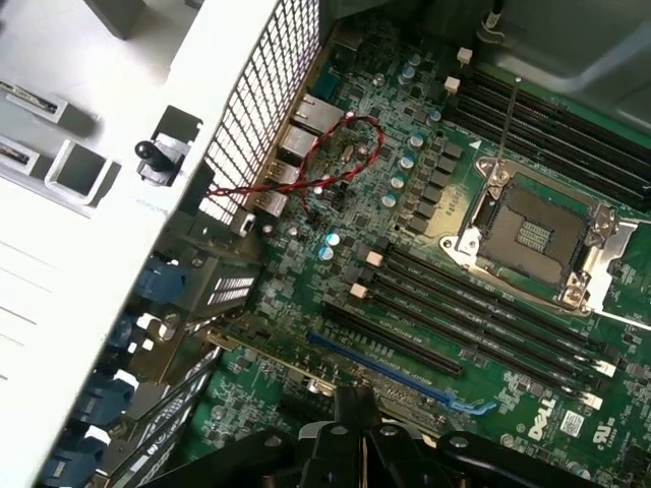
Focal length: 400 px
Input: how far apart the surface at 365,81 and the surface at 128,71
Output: Best guess: 0.161 m.
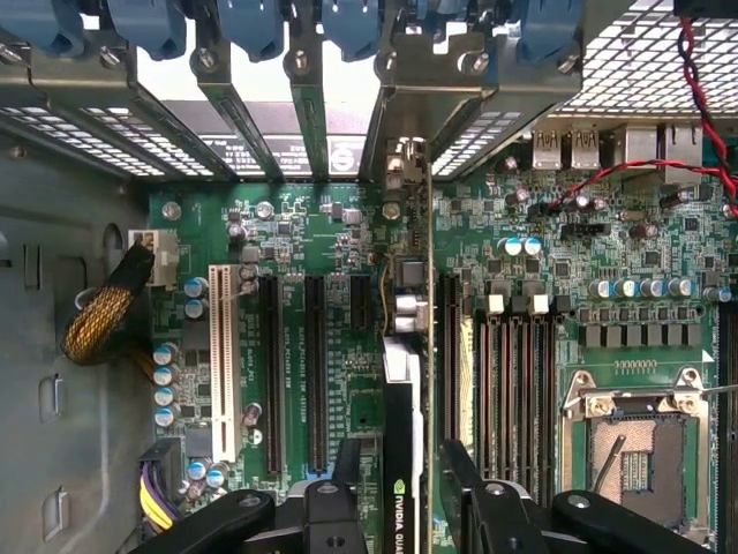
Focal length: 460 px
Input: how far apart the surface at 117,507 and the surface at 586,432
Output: Best guess: 0.214 m.
